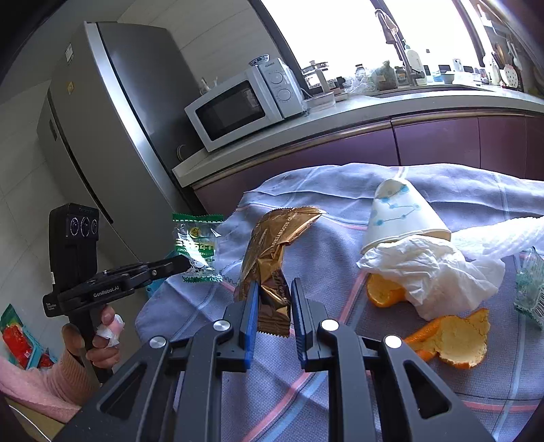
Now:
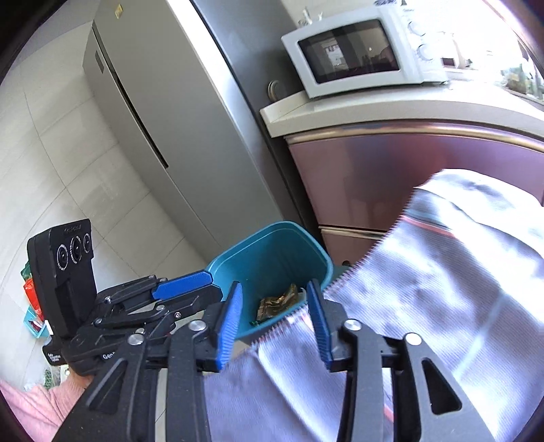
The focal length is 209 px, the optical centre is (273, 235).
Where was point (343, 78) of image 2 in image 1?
[229, 132]
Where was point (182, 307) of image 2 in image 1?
moved
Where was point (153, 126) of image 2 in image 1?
[99, 188]
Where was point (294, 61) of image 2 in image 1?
[194, 125]
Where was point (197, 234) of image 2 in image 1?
hidden
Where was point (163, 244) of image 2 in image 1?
hidden
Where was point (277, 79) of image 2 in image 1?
[183, 142]
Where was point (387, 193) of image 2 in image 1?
hidden
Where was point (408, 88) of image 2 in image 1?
[272, 127]
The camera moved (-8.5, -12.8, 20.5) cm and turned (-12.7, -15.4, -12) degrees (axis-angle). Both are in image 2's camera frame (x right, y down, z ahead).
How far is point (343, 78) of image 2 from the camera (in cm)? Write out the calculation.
Same point in image 1: (229, 132)
Lens distortion: too large to triangulate
Estimated depth ≈ 46.7 cm
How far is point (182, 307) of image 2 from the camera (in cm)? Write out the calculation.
Same point in image 1: it moved, so can't triangulate
Estimated depth ≈ 14.0 cm
